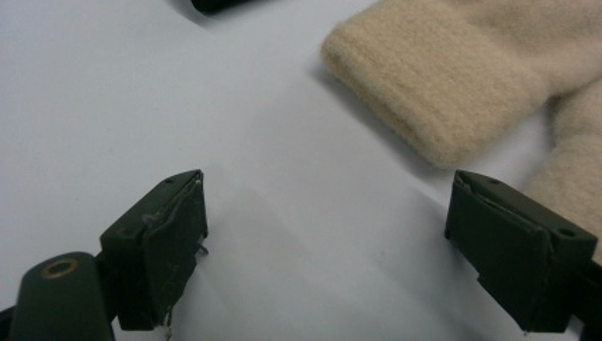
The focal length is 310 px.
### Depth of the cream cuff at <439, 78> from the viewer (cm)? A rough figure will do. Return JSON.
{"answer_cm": 11}

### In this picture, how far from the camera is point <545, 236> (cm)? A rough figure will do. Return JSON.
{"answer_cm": 6}

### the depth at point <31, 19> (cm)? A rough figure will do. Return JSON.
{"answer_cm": 16}

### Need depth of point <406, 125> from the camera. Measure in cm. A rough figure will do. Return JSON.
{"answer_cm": 11}

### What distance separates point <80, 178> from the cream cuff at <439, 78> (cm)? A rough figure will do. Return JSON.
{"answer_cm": 14}

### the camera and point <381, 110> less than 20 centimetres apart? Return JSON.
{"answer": true}

